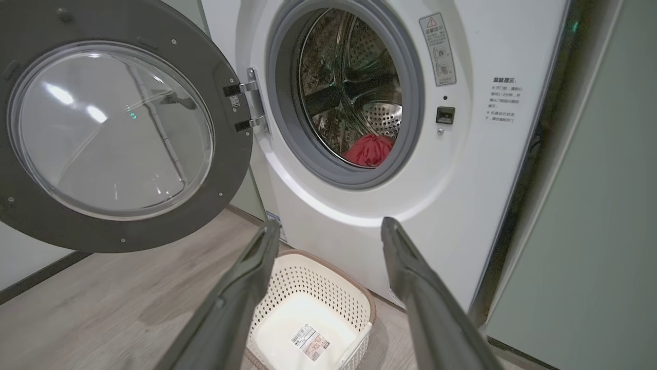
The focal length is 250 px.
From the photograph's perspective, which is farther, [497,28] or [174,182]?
[174,182]

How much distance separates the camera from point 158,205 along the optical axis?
486 mm

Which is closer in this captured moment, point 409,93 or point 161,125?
point 409,93

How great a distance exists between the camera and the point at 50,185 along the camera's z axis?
36.8 centimetres

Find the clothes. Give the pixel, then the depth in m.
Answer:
(369, 150), 0.625 m

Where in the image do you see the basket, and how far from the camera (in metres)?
(308, 277), 0.630 metres

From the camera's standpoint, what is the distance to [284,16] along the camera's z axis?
398 mm

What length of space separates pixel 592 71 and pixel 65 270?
1485mm

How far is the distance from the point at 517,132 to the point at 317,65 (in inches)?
19.93

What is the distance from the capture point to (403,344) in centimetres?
53.8

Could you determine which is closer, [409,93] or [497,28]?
[497,28]

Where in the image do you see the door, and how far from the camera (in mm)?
[226,170], 546 mm

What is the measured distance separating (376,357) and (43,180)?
670mm

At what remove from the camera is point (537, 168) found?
321mm

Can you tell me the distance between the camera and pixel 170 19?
0.386 metres

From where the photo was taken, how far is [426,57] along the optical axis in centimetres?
30.4

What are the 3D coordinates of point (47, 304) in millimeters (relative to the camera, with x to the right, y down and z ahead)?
(-920, 397, 773)

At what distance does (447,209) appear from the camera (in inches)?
14.72

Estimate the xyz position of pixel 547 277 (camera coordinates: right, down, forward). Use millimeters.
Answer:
(308, 130, 337)

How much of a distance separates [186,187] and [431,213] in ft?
1.515
